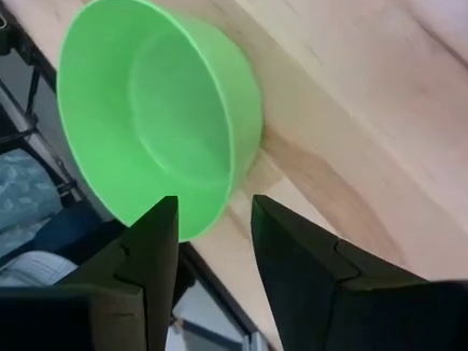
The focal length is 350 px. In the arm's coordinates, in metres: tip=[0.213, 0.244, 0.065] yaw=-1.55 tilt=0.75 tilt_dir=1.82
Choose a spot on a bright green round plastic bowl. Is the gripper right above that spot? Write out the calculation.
Bright green round plastic bowl: at (159, 97)
Going straight down, the gripper lands at: (321, 137)
Gap right in the picture ≈ -0.097 m
Gap up in the picture ≈ -0.004 m
Picture right, in the arm's axes = (cos(yaw), sin(yaw)) = (cos(-1.55), sin(-1.55)) = (0.021, -1.000)
Picture up, in the arm's axes = (-sin(yaw), cos(yaw)) = (1.000, 0.021)
Move = gap right × picture right + gap up × picture up = -0.097 × (0.021, -1.000) + (-0.004) × (1.000, 0.021) = (-0.006, 0.097) m
Target = tip + move = (0.213, 0.244) + (-0.006, 0.097) = (0.207, 0.341) m
Distance to move = √((-0.006)² + 0.097²) = 0.097 m
Lined up (within 0.02 m)? 0.097 ≥ 0.02, so no
